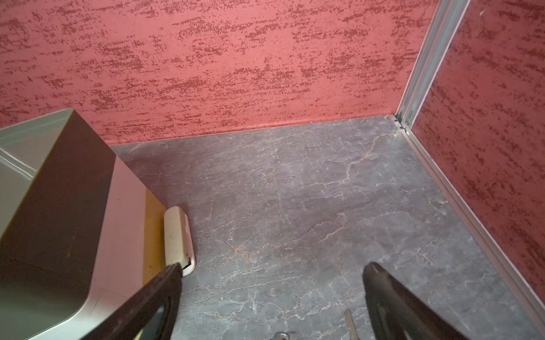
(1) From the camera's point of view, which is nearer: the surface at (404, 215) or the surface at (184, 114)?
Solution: surface at (404, 215)
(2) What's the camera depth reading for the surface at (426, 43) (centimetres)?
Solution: 40.6
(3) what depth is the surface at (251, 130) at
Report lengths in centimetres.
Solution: 51.7
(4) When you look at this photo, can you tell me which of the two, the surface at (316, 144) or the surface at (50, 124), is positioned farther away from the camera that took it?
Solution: surface at (316, 144)
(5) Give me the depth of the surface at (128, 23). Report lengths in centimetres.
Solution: 37.6
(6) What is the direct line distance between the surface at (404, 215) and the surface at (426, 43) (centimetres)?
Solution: 34.9
